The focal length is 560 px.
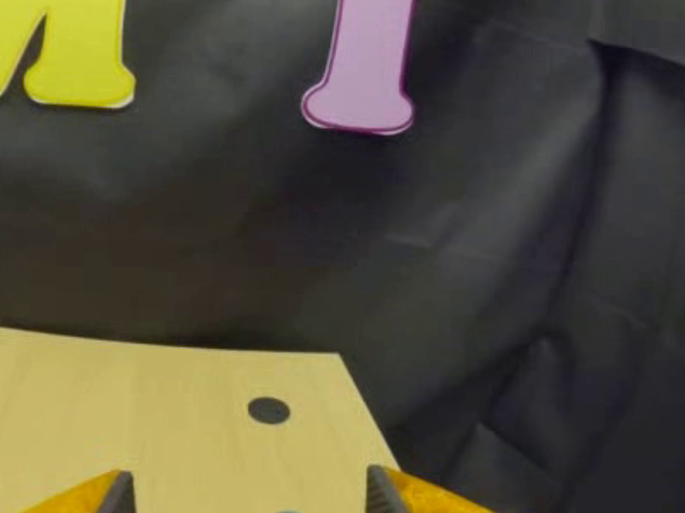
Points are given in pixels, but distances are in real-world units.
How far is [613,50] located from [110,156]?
2.724 feet

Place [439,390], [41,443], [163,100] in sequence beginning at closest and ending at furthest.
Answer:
[41,443]
[163,100]
[439,390]

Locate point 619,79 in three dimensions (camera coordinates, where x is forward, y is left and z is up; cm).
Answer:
(79.2, -49.0, 33.1)

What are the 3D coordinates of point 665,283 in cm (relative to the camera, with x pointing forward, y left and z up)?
(75.5, -52.6, -5.4)

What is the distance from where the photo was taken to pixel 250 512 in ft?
1.56

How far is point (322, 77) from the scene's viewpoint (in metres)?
0.62

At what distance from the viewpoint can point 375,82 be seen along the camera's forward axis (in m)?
0.64

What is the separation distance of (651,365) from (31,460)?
34.76 inches

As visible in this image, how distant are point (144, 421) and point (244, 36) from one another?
0.53 metres

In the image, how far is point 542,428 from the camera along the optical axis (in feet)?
2.99

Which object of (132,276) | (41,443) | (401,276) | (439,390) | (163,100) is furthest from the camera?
(439,390)

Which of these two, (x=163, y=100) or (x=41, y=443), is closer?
(x=41, y=443)

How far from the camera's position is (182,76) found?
58.6 cm

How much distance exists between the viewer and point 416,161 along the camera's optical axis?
72.7 cm

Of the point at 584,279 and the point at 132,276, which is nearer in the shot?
the point at 132,276

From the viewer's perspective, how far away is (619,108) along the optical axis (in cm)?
80.1

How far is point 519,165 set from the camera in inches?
31.53

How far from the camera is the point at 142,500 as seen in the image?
0.45m

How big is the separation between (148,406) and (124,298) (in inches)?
7.25

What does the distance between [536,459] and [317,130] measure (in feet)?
2.55

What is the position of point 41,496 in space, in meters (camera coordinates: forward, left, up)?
(0.411, 0.276, -0.271)

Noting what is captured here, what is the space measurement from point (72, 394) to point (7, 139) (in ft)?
1.22

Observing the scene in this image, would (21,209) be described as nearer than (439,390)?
Yes
